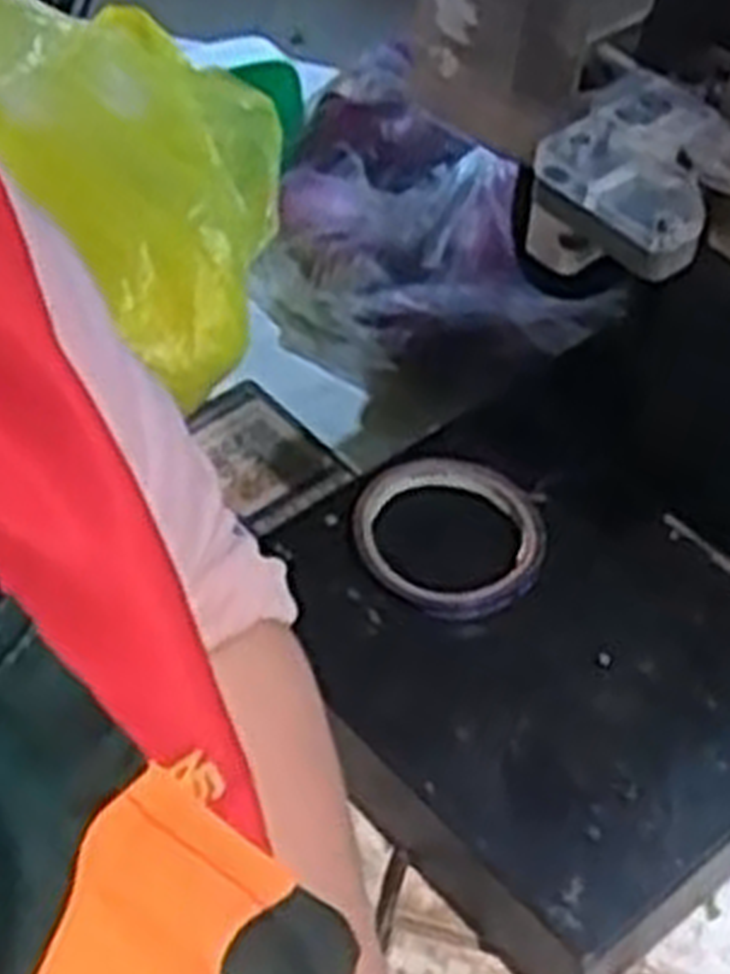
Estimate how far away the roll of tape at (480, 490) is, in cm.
72.0
